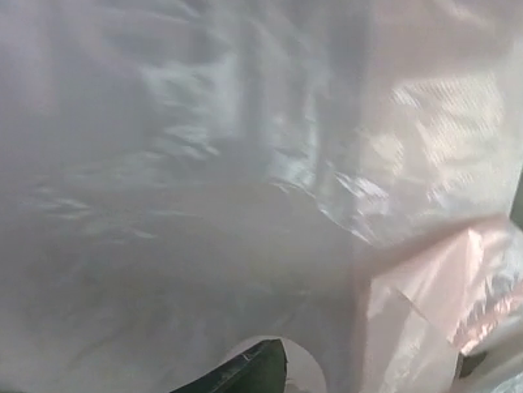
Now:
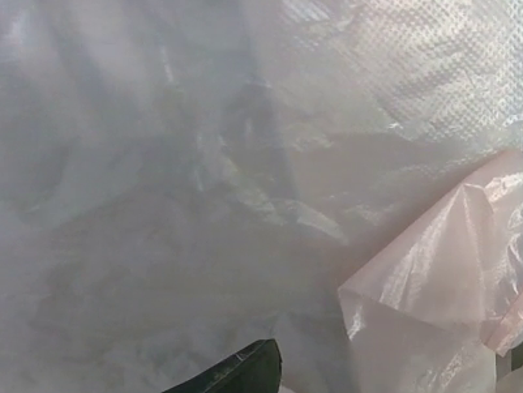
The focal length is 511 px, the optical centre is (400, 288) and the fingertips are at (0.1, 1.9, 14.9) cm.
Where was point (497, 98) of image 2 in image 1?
[501, 181]
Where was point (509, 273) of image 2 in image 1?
[482, 297]
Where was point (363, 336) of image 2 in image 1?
[377, 319]
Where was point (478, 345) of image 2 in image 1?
[450, 344]
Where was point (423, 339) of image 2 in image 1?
[417, 331]
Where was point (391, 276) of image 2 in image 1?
[412, 279]
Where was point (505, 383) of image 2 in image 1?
[457, 380]
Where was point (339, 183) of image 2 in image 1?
[388, 209]
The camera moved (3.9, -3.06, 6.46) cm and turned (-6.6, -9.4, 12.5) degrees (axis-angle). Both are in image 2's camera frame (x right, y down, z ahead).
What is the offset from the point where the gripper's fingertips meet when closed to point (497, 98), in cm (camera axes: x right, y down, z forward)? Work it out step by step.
Match in image 1: (501, 181)
Lens distortion: small
Without the rotation = (501, 181) rotated by (6.6, 9.4, -12.5) degrees = (562, 81)
Parallax in x = 562 - 497 = 65 px
Pixels from centre = 562 - 400 = 162 px
Depth = (focal length * move right - pixels from centre * move ahead) / parallax = (511 * 3.9 - 162 * 6.46) / 65 = (1992.9 - 1046.52) / 65 = 946.38 / 65 = 14.6 cm
Right of the camera = (x - centre x) * depth / focal length = (497 - 400) * 14.6 / 511 = 2.8 cm
Down from the camera = (y - centre y) * depth / focal length = (98 - 288) * 14.6 / 511 = -5.4 cm
From the fingertips = (right, down, depth) - fingertips = (2.8, -5.4, 14.6) - (0.1, 1.9, 14.9) = (2.7, -7.3, -0.3) cm
Between the fingers? no
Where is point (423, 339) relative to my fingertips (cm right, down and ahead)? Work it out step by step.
Match in image 1: (417, 331)
Lens distortion: small
Without the rotation = (417, 331) rotated by (6.6, 9.4, -12.5) degrees = (504, 259)
Parallax in x = 504 - 423 = 81 px
Pixels from centre = 504 - 400 = 104 px
Depth = (focal length * move right - pixels from centre * move ahead) / parallax = (511 * 3.9 - 104 * 6.46) / 81 = (1992.9 - 671.84) / 81 = 1321.06 / 81 = 16.3 cm
Right of the camera = (x - centre x) * depth / focal length = (423 - 400) * 16.3 / 511 = 0.7 cm
Down from the camera = (y - centre y) * depth / focal length = (339 - 288) * 16.3 / 511 = 1.6 cm
From the fingertips = (right, down, depth) - fingertips = (0.7, 1.6, 16.3) - (0.1, 1.9, 14.9) = (0.6, -0.3, 1.4) cm
Between the fingers? maybe
